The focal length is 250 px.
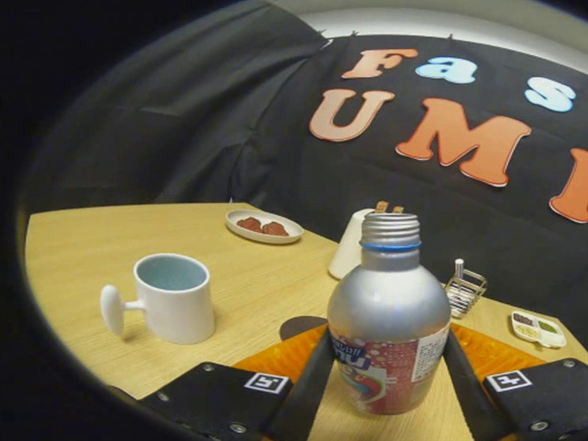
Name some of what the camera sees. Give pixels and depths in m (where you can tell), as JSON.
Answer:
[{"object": "dark round coaster", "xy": [300, 326]}, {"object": "bottle", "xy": [387, 315], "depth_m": 0.094}, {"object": "small divided dish", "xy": [539, 329], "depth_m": 0.332}, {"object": "cup", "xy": [173, 298], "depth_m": 0.207}, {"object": "plate", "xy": [264, 226], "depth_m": 0.766}, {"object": "table", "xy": [241, 292], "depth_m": 0.407}]

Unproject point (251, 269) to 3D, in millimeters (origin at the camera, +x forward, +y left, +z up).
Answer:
(500, 90, -107)

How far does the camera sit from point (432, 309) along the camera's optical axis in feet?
0.305

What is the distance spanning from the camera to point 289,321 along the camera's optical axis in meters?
0.360

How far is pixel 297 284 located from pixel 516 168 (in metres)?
0.736

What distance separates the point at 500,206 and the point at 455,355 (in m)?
0.746

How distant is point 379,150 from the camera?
0.817 m

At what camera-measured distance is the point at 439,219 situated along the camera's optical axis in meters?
0.704

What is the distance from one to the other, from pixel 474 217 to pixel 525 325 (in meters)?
0.416

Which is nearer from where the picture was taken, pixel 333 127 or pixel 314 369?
pixel 314 369

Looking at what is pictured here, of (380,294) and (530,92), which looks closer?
(380,294)

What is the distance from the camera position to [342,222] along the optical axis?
0.917m

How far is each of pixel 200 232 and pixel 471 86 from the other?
3.197 ft

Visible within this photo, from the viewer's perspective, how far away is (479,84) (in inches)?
22.86

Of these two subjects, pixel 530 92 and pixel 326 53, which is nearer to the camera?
pixel 530 92

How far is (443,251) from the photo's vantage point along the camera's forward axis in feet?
2.290

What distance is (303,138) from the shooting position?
101.3 centimetres

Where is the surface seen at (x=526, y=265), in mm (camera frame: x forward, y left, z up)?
(526, -698, -155)
